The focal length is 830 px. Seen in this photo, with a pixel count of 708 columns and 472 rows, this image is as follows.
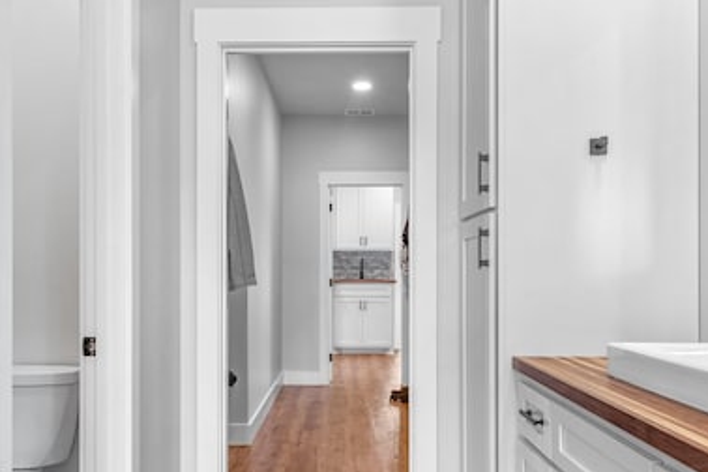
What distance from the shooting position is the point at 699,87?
87.7 inches

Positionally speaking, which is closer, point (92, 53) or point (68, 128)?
point (92, 53)

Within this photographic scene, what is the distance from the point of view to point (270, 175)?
659cm

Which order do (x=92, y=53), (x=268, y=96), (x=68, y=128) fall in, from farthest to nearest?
1. (x=268, y=96)
2. (x=68, y=128)
3. (x=92, y=53)

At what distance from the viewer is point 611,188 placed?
2.22 meters

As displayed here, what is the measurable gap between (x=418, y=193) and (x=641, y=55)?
0.97 metres

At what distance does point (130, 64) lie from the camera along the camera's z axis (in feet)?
7.28

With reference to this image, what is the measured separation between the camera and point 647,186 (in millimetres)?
2229

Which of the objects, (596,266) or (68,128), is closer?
(596,266)

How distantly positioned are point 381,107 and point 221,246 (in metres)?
4.28

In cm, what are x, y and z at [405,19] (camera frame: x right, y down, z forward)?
(18, -78, 299)

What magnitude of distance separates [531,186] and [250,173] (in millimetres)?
3390

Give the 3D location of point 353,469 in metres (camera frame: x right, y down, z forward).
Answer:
(-0.01, 1.23, 4.39)

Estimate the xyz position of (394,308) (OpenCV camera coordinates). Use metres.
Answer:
(0.45, 0.82, 9.52)

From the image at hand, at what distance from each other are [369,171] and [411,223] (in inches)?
183

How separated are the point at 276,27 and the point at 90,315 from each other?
1.33 metres

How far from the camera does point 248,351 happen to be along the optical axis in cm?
505

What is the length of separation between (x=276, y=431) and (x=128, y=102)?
3.52 meters

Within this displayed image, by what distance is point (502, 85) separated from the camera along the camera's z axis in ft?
7.26

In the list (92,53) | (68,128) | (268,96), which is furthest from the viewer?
(268,96)

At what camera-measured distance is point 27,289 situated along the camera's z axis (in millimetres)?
2899

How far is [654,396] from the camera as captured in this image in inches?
61.6
